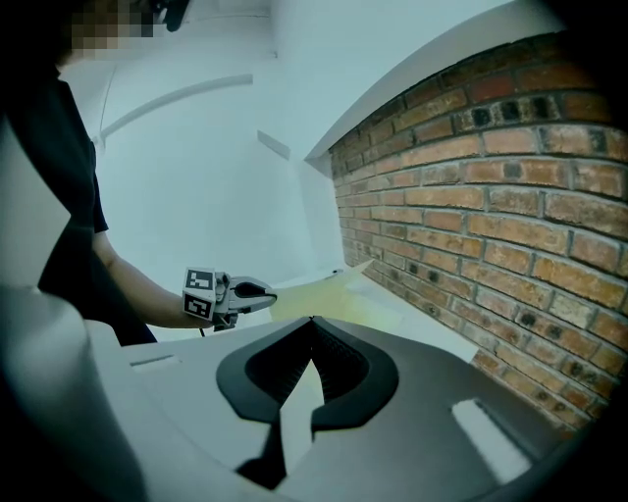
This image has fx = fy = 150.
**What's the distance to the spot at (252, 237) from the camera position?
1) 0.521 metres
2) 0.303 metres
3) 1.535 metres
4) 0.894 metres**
4

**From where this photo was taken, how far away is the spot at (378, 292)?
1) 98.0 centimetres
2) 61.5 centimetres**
2

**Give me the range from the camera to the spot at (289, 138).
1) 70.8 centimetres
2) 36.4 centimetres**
1

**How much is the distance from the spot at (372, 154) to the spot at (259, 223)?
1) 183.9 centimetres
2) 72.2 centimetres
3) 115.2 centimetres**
2

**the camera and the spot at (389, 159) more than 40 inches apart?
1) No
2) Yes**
1

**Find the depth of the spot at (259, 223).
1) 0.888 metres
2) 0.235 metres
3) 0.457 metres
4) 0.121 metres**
1

